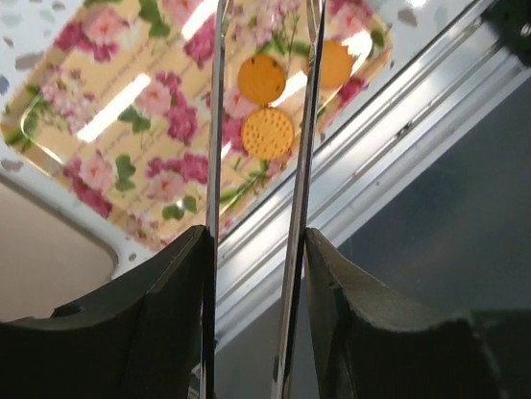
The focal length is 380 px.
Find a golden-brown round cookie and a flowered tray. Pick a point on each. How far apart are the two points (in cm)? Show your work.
Golden-brown round cookie: pixel (267, 132), depth ~ 33.5 cm
Flowered tray: pixel (109, 114), depth ~ 33.1 cm
Difference across the image ~ 14.1 cm
Depth difference = 33.5 - 33.1 = 0.4 cm
Total distance = sqrt(difference across the image**2 + depth difference**2) = sqrt(14.1**2 + 0.4**2) = 14.1 cm
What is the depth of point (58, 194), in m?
0.353
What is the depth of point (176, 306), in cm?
9.4
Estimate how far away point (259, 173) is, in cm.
35.8
